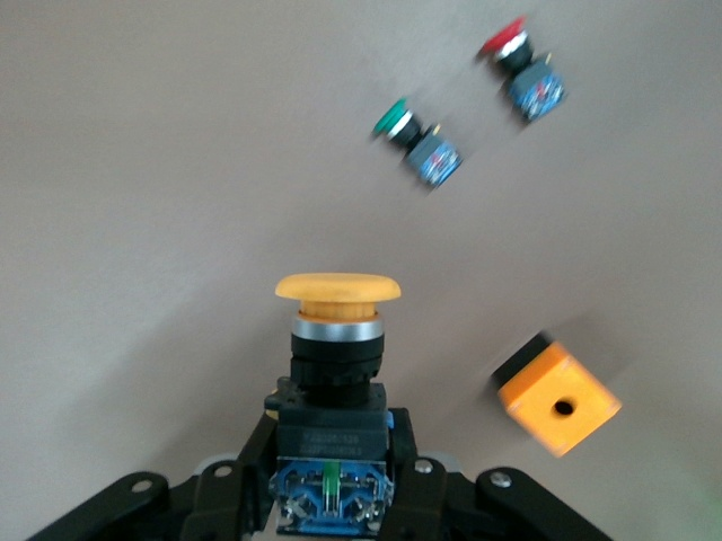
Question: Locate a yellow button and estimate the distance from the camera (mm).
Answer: <335, 338>, 126 millimetres

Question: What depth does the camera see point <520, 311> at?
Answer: Its depth is about 447 millimetres.

